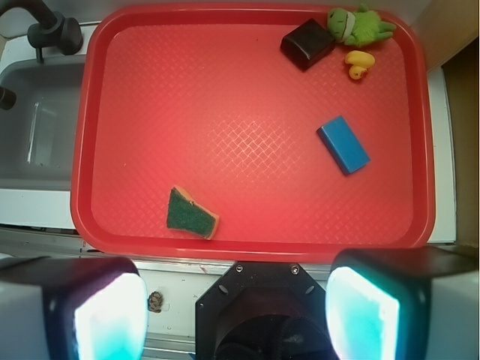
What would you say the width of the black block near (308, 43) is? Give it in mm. Just about 54 millimeters.
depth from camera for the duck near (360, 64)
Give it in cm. Roughly 27.3 centimeters.
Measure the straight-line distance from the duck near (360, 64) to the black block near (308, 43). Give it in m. That's roughly 0.065 meters.
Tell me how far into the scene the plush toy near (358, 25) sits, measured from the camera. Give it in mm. Looks like 270 millimeters.
